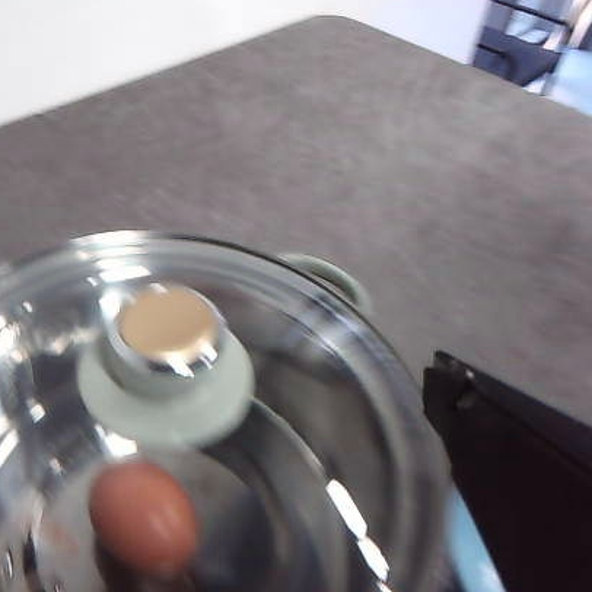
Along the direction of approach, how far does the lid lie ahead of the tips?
10.7 centimetres
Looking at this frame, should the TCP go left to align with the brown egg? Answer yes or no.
yes
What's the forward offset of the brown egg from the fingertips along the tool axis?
13.4 centimetres
